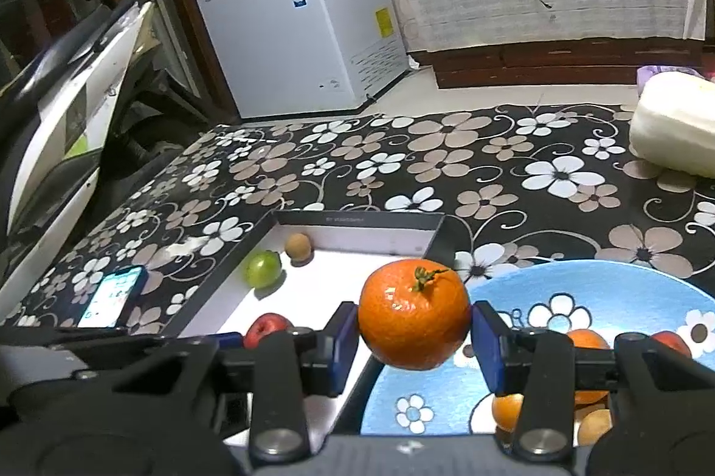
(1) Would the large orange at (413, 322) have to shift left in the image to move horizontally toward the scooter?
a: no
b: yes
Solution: b: yes
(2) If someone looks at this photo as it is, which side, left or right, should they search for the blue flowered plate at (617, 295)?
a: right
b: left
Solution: a: right
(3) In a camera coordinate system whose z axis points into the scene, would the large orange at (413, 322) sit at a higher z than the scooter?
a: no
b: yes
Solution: a: no
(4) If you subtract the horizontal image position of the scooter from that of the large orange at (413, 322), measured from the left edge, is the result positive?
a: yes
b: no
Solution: a: yes
